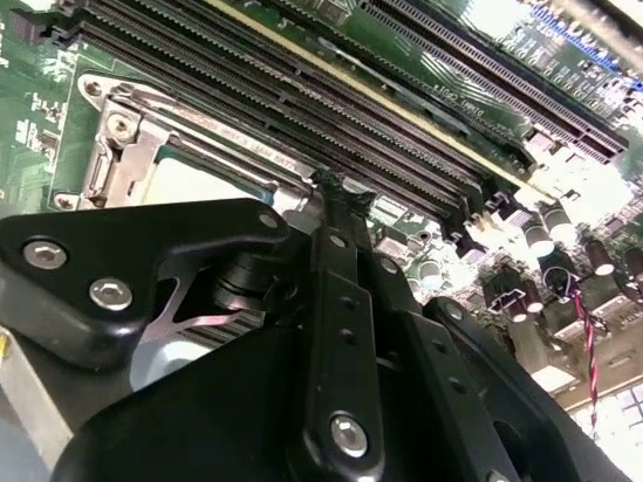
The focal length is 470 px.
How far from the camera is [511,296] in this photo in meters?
0.185

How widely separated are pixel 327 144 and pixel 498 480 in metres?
0.109

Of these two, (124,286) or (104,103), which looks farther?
(104,103)

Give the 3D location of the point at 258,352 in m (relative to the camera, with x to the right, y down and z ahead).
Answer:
(-0.011, 0.019, 0.079)

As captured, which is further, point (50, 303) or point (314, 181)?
point (314, 181)

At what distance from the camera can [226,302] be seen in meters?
0.112

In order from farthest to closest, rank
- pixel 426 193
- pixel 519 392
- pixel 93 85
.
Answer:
pixel 426 193
pixel 93 85
pixel 519 392

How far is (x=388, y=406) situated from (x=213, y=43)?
0.106 m

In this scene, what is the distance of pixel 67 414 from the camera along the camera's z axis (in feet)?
0.204

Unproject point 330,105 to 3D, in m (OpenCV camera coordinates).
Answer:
(0.003, -0.042, 0.144)

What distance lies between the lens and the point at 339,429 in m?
0.063

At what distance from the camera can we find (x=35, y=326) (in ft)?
0.220

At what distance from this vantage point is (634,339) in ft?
0.583

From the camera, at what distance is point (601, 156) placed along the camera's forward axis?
139mm

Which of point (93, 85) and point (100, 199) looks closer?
point (93, 85)

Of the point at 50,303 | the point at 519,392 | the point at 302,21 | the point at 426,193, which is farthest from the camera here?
the point at 426,193

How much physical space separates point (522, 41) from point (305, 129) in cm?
6.6

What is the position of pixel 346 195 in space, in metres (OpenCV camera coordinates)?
(0.008, -0.015, 0.156)

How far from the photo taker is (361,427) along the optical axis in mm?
65

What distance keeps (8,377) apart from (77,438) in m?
0.026

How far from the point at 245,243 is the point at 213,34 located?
2.50 inches

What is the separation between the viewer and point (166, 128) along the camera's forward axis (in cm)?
14.7

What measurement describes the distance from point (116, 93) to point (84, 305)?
9.7 centimetres
